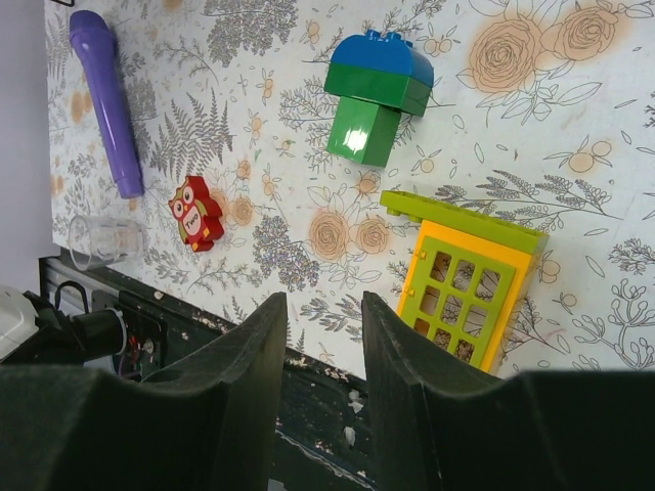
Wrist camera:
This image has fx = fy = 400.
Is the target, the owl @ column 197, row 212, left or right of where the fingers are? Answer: My answer: left.
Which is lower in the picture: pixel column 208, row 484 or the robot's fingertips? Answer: Pixel column 208, row 484 is lower in the picture.
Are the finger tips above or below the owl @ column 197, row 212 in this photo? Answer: The finger tips appear below the owl @ column 197, row 212 in the photo.
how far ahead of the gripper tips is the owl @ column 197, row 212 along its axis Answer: It's 20.5 centimetres.
